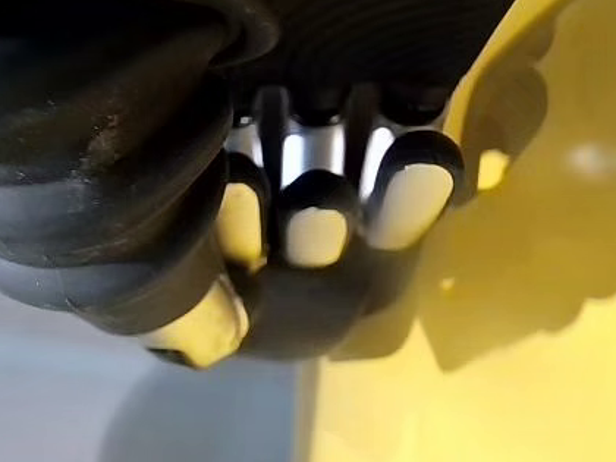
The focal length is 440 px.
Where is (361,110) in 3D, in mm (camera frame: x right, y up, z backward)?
(13, 30, -117)

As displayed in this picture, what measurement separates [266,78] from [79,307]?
68 millimetres

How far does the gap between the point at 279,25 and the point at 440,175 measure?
0.07 meters

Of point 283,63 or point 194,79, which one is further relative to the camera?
point 283,63

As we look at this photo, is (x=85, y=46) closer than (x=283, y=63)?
Yes

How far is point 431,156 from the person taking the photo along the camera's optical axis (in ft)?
0.40

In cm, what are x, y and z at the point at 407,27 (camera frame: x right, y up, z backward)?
(1.8, 3.9, -9.0)

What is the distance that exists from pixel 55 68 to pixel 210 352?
8.6cm

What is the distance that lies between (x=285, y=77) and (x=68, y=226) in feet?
0.21

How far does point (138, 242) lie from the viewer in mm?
70

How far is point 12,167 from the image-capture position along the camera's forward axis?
0.05 m

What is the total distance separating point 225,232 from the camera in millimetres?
112

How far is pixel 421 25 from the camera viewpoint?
0.09 meters

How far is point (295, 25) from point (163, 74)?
42 mm

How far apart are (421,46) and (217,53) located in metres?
0.05

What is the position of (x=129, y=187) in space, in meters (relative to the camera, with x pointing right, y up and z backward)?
(-0.025, 0.006, -0.059)

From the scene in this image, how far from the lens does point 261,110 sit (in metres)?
0.12

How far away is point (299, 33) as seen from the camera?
91 millimetres

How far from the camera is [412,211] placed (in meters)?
0.13

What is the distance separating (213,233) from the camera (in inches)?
3.82
